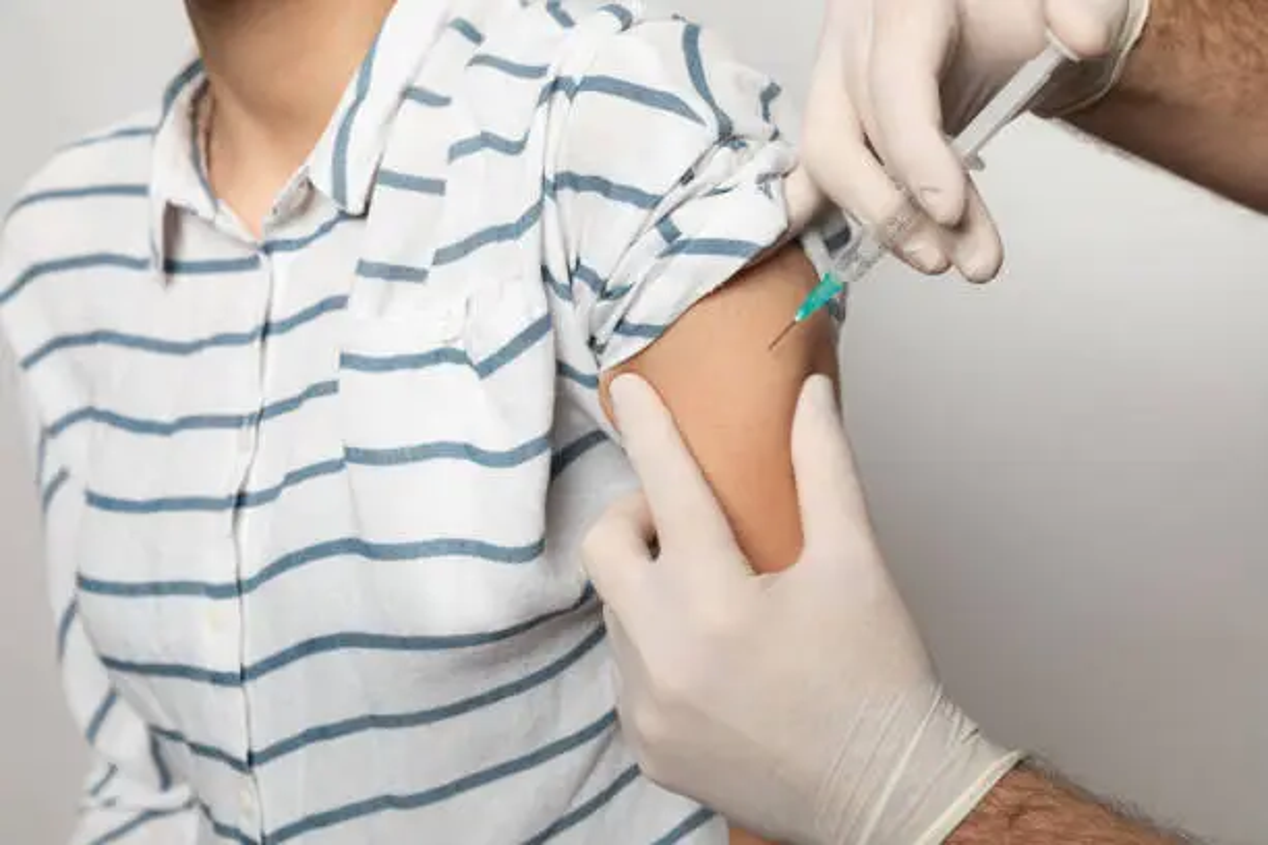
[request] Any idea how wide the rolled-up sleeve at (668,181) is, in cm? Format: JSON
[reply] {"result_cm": 13.8}
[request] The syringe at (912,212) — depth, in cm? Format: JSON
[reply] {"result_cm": 92.7}
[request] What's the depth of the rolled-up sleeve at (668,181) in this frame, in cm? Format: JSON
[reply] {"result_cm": 92.1}
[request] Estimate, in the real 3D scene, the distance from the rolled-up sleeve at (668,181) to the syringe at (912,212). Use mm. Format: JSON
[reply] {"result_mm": 100}
